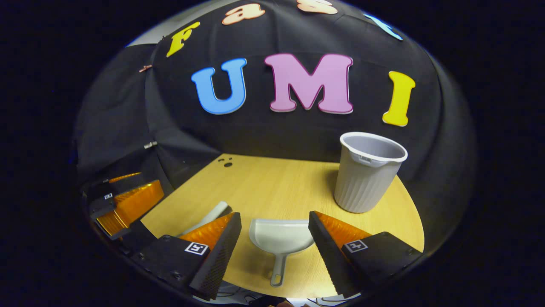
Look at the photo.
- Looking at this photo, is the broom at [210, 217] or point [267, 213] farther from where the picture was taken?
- Point [267, 213].
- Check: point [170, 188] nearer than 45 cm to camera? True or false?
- False.
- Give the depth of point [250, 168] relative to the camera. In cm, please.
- Around 69.0 cm.
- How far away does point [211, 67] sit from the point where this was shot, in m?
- Around 0.468 m.
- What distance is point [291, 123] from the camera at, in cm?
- Around 59.8 cm.
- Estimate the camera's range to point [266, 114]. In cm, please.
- Around 59.5 cm.
